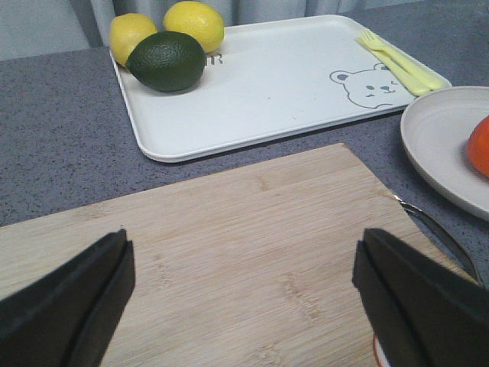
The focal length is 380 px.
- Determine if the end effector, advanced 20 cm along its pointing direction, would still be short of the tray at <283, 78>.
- Yes
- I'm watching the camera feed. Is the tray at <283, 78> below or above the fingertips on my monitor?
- Above
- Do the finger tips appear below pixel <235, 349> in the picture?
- No
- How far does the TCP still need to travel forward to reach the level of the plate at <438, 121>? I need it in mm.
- 306 mm
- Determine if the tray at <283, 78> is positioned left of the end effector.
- No
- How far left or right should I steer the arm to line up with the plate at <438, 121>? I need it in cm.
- 21.6 cm to the right
